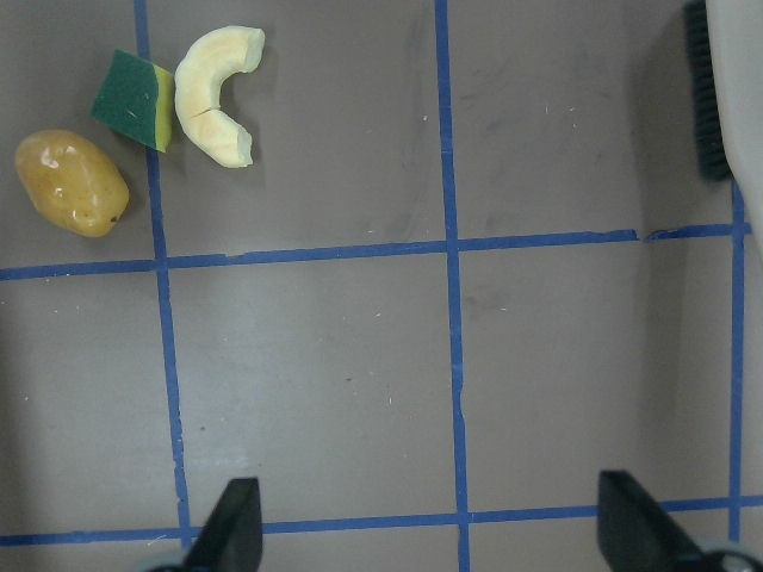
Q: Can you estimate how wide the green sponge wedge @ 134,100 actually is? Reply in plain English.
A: For the green sponge wedge @ 134,100, the width is 5.4 cm.
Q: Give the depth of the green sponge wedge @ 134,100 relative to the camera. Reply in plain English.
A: In camera coordinates, the green sponge wedge @ 134,100 has a depth of 42.5 cm.
